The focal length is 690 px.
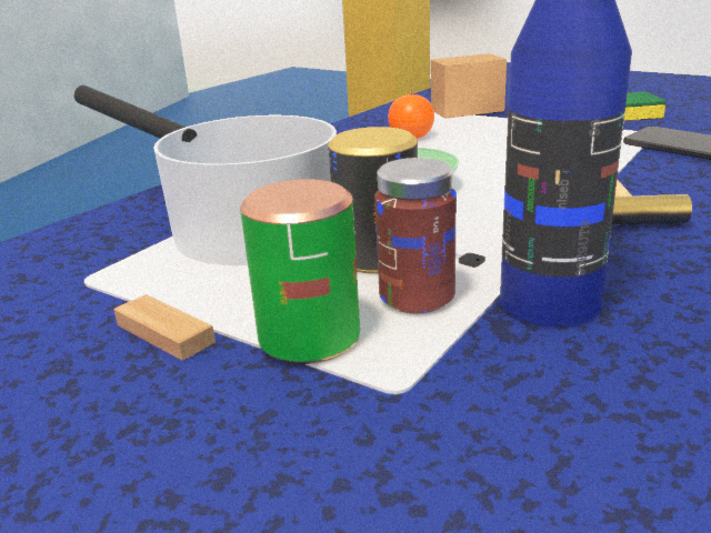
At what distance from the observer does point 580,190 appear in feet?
1.48

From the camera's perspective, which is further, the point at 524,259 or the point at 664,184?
the point at 664,184

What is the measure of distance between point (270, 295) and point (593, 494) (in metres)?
0.22

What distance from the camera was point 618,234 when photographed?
0.64m

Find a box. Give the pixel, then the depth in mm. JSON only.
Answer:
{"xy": [468, 84], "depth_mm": 1038}

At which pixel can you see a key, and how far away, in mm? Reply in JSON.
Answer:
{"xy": [470, 259], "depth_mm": 596}

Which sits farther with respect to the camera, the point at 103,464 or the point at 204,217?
the point at 204,217

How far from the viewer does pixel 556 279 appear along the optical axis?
18.91 inches

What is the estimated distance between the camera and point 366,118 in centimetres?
109.0

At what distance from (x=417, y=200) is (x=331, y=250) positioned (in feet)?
0.27

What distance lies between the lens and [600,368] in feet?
1.48

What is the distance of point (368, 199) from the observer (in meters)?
0.55

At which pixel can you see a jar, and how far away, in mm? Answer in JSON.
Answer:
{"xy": [416, 234], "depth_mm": 488}

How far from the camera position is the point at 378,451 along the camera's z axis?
391 mm

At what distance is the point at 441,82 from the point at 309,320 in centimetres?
68.7

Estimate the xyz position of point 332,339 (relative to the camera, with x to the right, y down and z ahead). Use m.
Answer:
(-0.015, 0.049, 0.462)

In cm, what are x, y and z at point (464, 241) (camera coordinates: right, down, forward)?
(10.2, -2.3, 63.8)

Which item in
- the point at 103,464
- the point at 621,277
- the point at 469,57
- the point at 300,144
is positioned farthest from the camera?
the point at 469,57

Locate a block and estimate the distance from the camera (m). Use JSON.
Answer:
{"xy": [164, 327], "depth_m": 0.496}

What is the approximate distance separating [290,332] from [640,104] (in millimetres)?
748

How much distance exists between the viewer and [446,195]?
48.9 cm
